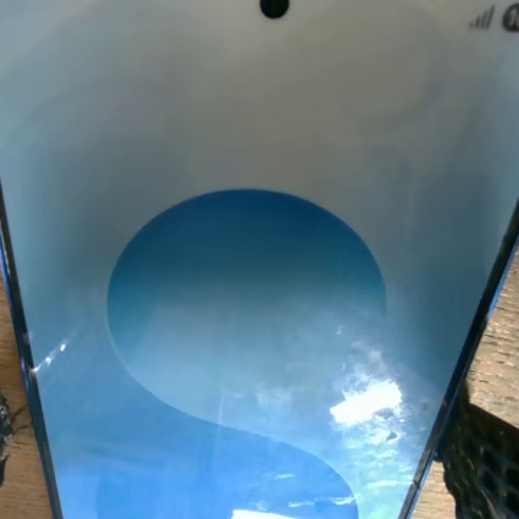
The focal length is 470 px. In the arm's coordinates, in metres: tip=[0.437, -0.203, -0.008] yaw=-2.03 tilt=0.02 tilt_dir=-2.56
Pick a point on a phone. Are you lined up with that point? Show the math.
Phone: pixel (265, 159)
Spot straight below the gripper: (227, 425)
Gap right in the picture: about 0.006 m
Gap up in the picture: about 0.056 m
Picture right, in the arm's axes = (cos(yaw), sin(yaw)) = (cos(-2.03), sin(-2.03)) = (-0.443, -0.896)
Picture up, in the arm's axes = (-sin(yaw), cos(yaw)) = (0.896, -0.443)
Move = gap right * picture right + gap up * picture up = 0.006 * (-0.443, -0.896) + 0.056 * (0.896, -0.443) = (0.048, -0.030) m
Goal = tip + move = (0.437, -0.203) + (0.048, -0.030) = (0.485, -0.233) m
Distance to move = sqrt(0.048^2 + (-0.030)^2) = 0.057 m
Lined up (within 0.02 m)? 0.057 >= 0.02, so no
